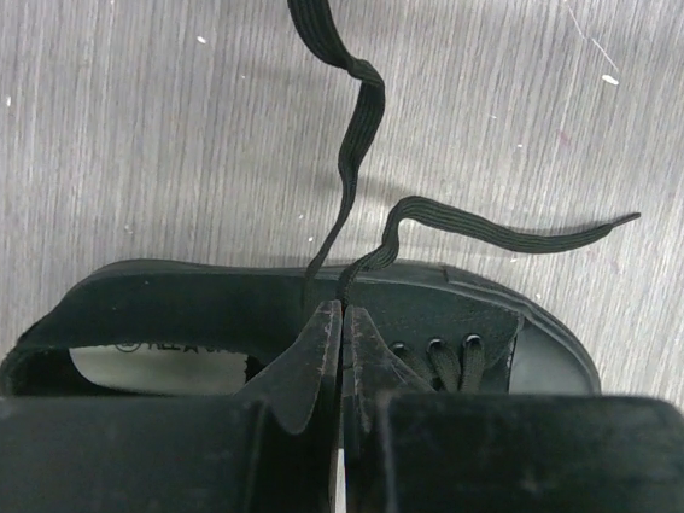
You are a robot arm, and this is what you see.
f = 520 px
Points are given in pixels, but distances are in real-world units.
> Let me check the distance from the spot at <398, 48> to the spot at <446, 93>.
Around 3.1 centimetres.
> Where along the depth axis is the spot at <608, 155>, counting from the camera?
That's 25.7 centimetres.
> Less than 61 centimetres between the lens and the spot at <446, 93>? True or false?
True.
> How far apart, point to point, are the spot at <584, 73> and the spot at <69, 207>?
~25.4 centimetres
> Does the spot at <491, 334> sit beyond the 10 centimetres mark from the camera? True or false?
True.
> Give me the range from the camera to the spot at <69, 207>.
Looks like 24.5 centimetres.
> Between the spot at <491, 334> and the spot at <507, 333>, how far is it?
My estimate is 0.7 centimetres.
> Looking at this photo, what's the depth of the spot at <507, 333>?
It's 22.9 centimetres away.
